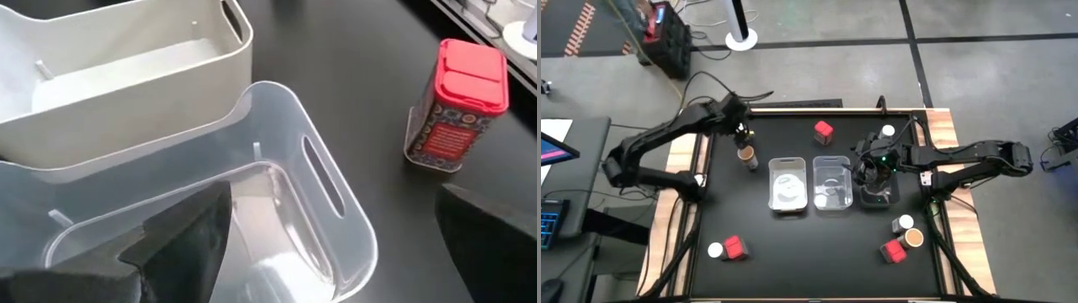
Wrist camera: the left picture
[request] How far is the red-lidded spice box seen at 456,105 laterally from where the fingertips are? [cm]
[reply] Relative to the jaws, the side-to-side position of the red-lidded spice box seen at 456,105 is 8.9 centimetres right.
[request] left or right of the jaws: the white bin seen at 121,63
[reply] Relative to my fingers, the white bin seen at 121,63 is on my left.
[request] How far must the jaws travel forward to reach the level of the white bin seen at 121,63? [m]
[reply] For the fingertips to be even with the white bin seen at 121,63, the arm must advance 0.245 metres.
